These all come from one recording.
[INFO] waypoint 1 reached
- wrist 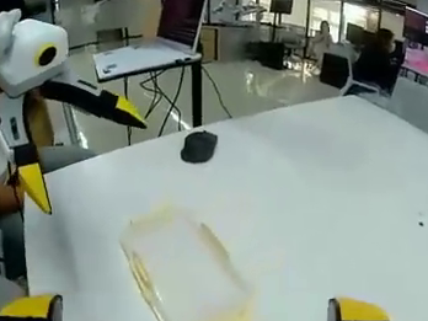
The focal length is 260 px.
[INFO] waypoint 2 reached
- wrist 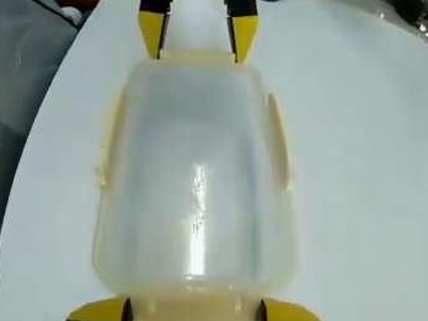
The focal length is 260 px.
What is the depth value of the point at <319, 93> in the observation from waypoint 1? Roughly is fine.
The point at <319, 93> in the observation from waypoint 1 is at a depth of 12ft.
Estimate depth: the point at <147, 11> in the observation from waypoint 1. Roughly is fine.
The point at <147, 11> in the observation from waypoint 1 appears at a camera distance of 17ft.
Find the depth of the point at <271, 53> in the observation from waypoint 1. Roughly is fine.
Measured from the camera, the point at <271, 53> in the observation from waypoint 1 is 16ft away.
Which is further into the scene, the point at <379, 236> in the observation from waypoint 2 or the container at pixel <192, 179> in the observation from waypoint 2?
Of the point at <379, 236> in the observation from waypoint 2 and the container at pixel <192, 179> in the observation from waypoint 2, the one sitting further away is the point at <379, 236> in the observation from waypoint 2.
